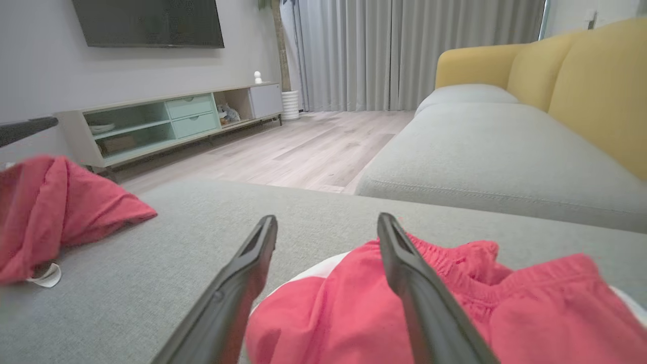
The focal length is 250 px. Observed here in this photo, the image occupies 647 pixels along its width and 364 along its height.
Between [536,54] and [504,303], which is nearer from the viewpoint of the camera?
[504,303]

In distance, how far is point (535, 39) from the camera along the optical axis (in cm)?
246.2

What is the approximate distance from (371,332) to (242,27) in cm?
341.8

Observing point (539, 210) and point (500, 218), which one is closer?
point (500, 218)

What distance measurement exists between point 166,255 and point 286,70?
333.2 centimetres

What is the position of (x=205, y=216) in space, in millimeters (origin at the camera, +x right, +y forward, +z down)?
(-176, 369, 21)

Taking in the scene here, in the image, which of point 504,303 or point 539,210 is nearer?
point 504,303

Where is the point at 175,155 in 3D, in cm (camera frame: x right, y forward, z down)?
(-133.7, 221.8, -42.2)

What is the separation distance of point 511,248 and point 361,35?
3.666 m

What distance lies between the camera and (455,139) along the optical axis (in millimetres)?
659

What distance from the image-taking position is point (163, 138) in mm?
2030

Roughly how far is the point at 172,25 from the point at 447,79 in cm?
245.7

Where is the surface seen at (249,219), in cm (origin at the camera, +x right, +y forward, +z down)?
(-10.4, 34.7, 2.4)

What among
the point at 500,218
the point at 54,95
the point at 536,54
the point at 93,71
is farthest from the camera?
the point at 93,71

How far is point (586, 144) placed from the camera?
24.13 inches

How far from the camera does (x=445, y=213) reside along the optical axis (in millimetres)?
328

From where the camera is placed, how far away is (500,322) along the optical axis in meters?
0.132

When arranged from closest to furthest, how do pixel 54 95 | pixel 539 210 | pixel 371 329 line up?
pixel 371 329
pixel 539 210
pixel 54 95

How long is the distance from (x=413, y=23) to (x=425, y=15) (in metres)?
0.144

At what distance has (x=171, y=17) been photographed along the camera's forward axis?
6.522ft

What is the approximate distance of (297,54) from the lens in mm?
3632

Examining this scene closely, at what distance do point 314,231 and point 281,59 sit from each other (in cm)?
332.4

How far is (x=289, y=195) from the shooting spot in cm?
41.7
